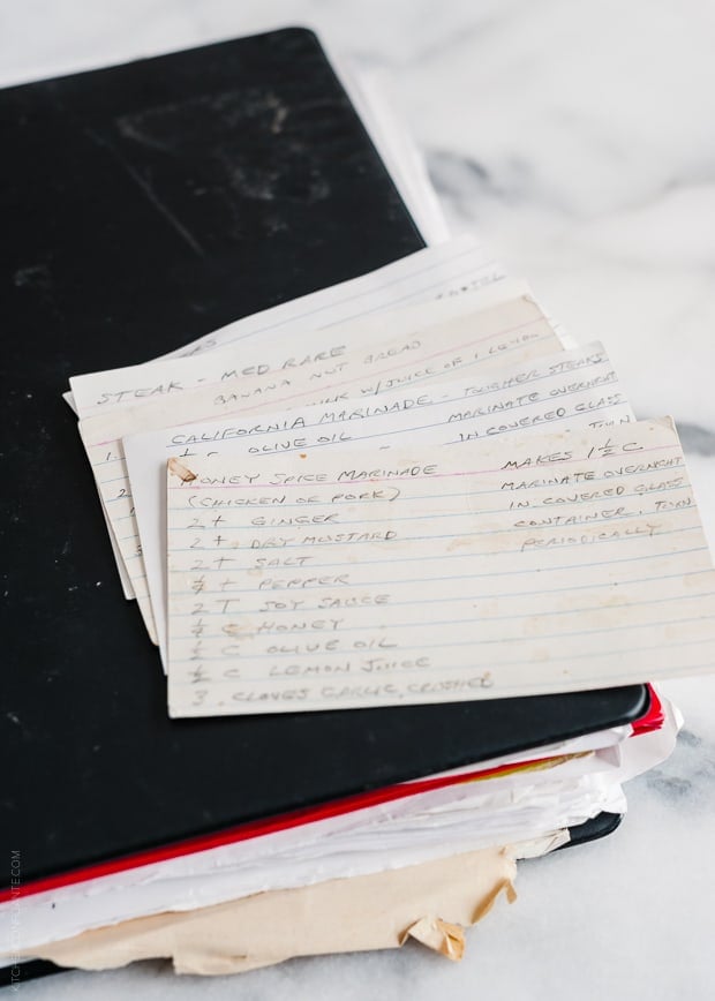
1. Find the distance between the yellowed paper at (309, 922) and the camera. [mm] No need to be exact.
415 mm
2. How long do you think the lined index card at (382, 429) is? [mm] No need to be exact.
122 mm
